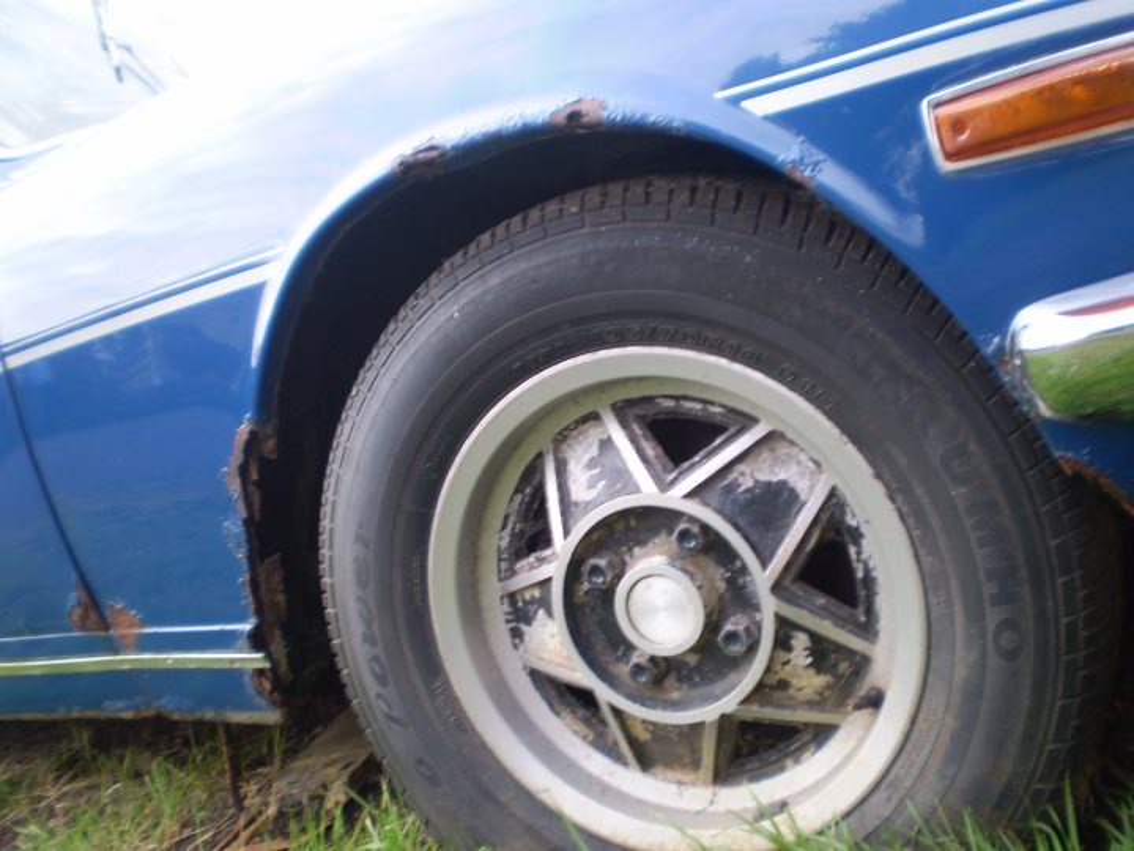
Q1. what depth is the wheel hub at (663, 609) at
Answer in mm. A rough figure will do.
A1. The camera depth at the wheel hub at (663, 609) is 1113 mm.

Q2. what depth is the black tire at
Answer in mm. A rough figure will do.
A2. The camera depth at the black tire is 1021 mm.

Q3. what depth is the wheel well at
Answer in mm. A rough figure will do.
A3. The camera depth at the wheel well is 1250 mm.

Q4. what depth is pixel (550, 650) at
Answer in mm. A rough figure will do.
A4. The camera depth at pixel (550, 650) is 1180 mm.

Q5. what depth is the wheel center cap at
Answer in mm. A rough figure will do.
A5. The camera depth at the wheel center cap is 1115 mm.

